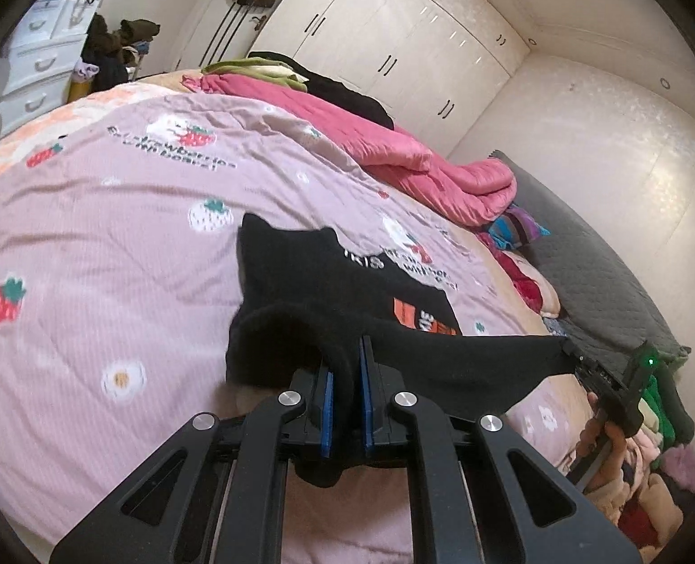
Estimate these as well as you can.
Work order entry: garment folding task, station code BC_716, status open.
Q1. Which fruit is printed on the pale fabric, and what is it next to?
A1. Strawberries, next to printed lettering

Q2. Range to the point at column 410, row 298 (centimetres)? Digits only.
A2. 46.2

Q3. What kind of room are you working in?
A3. A bedroom

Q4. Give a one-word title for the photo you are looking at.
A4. Laundry

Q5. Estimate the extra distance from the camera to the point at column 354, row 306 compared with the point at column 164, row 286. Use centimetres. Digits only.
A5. 13.7

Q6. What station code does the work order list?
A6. The station code listed is BC_716.

